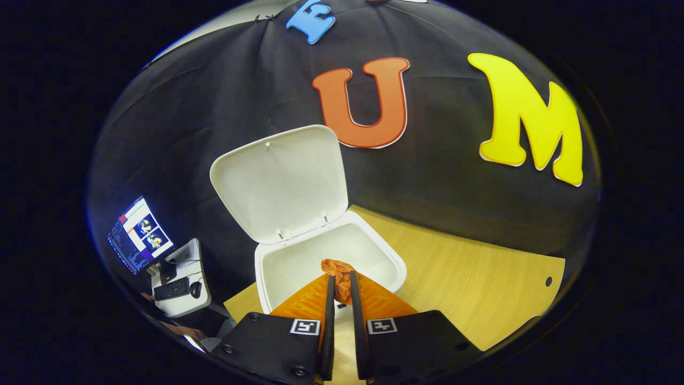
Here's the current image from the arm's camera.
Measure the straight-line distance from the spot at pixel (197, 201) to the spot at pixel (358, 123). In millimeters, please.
It comes to 769 millimeters.

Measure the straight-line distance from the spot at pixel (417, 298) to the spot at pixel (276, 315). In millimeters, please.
It comes to 462 millimeters.

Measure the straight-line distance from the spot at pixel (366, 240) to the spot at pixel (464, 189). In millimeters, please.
It comes to 317 millimeters.

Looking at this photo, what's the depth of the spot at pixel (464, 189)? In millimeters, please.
Depth: 374 millimeters.

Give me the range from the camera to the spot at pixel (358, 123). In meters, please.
Close to 0.460 meters.

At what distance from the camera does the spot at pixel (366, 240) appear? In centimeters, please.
Looks like 28.8 centimeters.

